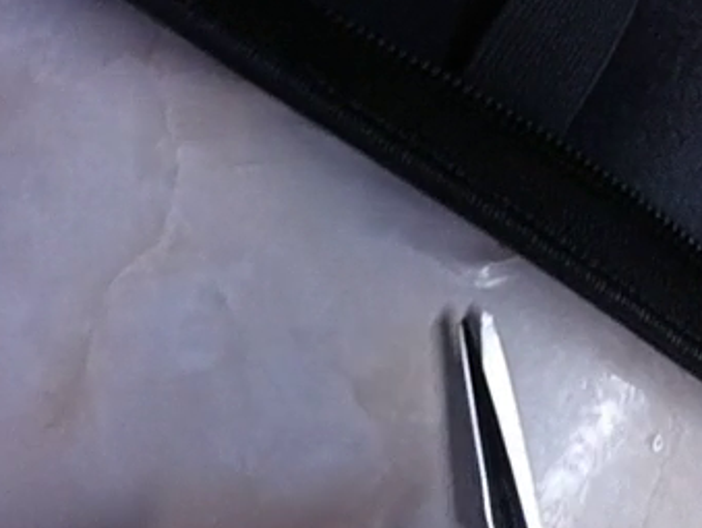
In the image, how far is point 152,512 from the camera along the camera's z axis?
120mm

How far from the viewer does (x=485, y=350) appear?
12.7cm

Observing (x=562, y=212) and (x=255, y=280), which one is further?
(x=255, y=280)

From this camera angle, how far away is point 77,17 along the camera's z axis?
12.5 cm

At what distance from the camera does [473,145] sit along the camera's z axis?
102 mm

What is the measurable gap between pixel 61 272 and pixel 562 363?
0.091 meters

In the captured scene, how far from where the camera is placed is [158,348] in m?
0.122

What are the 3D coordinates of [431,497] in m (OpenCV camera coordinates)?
(0.014, 0.041, 0.124)

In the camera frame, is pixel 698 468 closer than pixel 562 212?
No

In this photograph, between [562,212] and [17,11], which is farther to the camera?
[17,11]

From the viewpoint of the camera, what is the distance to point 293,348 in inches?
4.89

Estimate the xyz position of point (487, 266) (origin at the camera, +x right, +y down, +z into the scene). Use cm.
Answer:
(2.4, 0.0, 12.8)

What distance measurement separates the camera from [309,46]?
0.331ft

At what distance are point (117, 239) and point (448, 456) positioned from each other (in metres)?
0.069

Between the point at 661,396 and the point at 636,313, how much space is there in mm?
32

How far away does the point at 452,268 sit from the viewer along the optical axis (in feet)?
0.420

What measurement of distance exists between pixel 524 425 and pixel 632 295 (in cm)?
3.4

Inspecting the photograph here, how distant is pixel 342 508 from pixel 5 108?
0.094m

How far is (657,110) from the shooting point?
123mm

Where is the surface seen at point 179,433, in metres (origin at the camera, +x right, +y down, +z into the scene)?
(-0.030, 0.029, 0.121)

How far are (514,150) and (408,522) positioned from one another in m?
0.067
